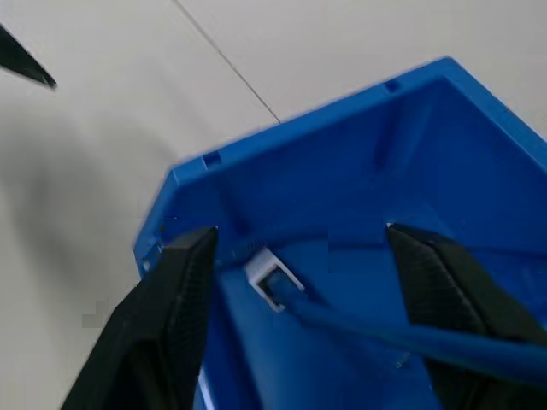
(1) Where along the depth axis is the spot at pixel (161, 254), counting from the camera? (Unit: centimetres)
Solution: roughly 7.8 centimetres
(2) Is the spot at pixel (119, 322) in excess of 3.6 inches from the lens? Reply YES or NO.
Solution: NO
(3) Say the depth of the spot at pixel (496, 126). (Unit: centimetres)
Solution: roughly 14.6 centimetres
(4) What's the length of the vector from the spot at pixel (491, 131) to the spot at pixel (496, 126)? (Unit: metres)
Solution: roughly 0.003 metres
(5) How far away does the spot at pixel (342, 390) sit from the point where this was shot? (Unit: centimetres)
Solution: roughly 18.2 centimetres
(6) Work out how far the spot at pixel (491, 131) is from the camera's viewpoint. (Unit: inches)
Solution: roughly 5.9 inches
